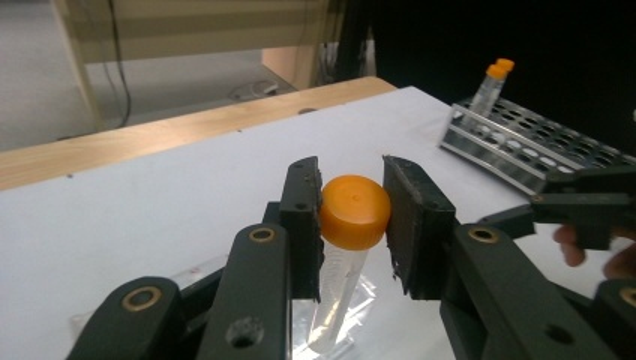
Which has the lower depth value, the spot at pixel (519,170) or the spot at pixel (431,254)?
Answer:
the spot at pixel (431,254)
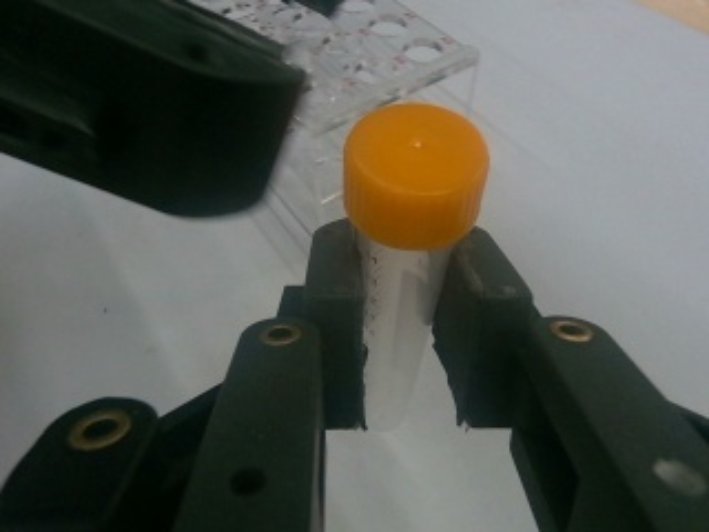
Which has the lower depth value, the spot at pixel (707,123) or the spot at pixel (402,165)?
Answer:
the spot at pixel (402,165)
